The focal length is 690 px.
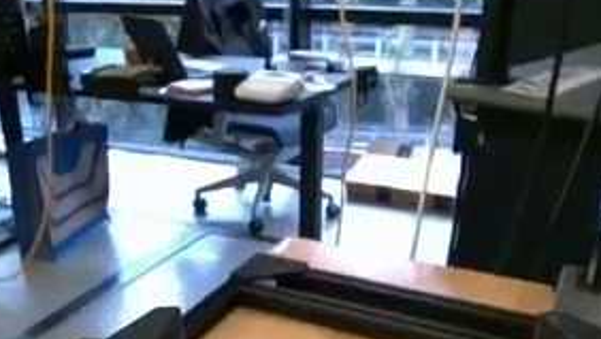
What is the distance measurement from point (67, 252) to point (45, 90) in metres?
0.894

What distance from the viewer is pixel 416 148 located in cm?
359.5

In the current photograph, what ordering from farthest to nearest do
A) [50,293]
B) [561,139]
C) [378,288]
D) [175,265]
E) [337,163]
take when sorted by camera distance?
[337,163] > [175,265] > [50,293] > [561,139] > [378,288]

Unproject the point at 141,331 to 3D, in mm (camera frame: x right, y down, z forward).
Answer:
(-22, 22, 93)

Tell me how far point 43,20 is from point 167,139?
44.40 inches

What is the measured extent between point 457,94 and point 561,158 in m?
0.167

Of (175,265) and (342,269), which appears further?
(175,265)

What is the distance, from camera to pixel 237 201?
343.4 centimetres

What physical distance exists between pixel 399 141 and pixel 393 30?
0.556m

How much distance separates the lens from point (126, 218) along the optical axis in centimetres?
322.4

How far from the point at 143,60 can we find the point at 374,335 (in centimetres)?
193.6

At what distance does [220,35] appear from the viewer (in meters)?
3.129

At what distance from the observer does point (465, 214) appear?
224.6 centimetres

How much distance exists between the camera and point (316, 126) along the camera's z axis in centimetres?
231.2

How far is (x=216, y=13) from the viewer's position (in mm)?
3138

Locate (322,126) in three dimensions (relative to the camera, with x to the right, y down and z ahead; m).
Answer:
(0.073, -0.139, 2.336)

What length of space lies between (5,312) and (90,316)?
0.317 meters

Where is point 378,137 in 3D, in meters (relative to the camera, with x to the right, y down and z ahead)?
(0.401, -0.160, 3.631)

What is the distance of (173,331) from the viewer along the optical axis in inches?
3.75

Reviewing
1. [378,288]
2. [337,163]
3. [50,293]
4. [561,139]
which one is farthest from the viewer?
[337,163]

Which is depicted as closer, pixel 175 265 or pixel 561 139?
pixel 561 139

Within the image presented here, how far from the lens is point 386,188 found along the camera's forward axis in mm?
3252

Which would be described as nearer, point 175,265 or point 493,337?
point 493,337
